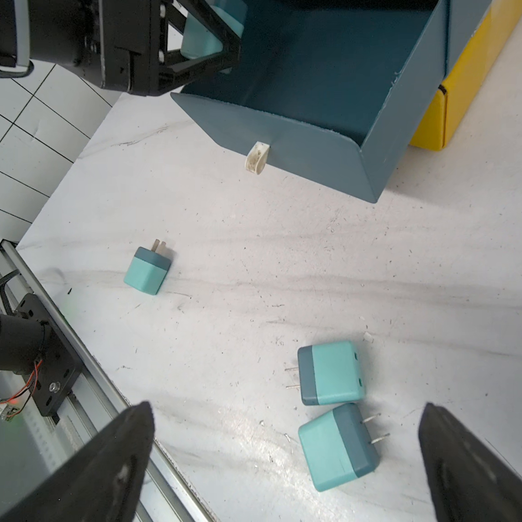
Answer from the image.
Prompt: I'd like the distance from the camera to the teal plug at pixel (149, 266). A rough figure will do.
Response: The camera is 364 mm from the teal plug at pixel (149, 266).

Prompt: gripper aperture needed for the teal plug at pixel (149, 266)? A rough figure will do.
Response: That'd be about 46 mm.

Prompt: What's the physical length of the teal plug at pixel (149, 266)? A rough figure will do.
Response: Best guess, 65 mm.

